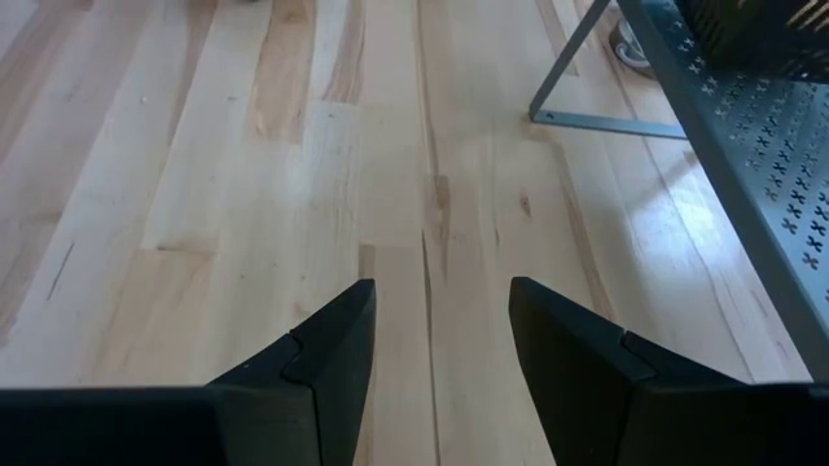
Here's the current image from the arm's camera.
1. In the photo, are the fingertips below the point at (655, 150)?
Yes.
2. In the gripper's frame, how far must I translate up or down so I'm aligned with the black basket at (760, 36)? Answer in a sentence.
It's 7.4 centimeters up.
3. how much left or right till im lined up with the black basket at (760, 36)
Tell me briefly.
Close to 16.4 centimeters to the right.
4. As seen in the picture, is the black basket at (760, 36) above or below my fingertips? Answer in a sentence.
The black basket at (760, 36) appears above the fingertips in the picture.
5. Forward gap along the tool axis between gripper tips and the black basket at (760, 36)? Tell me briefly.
Roughly 13.6 centimeters ahead of the tips.
